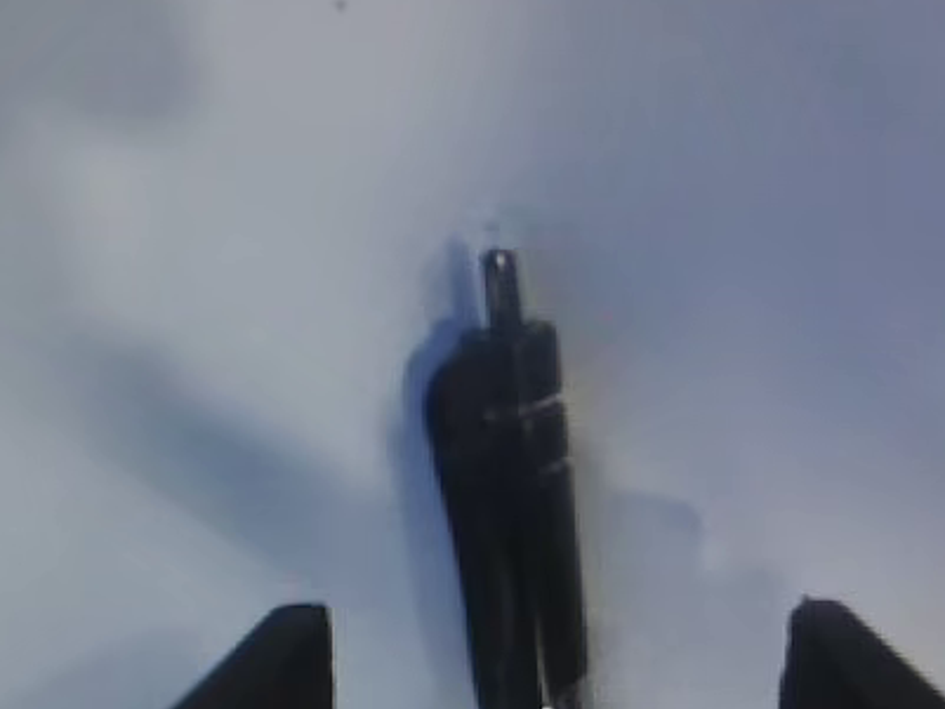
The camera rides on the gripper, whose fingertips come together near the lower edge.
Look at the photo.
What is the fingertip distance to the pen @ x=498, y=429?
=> 1.1 inches
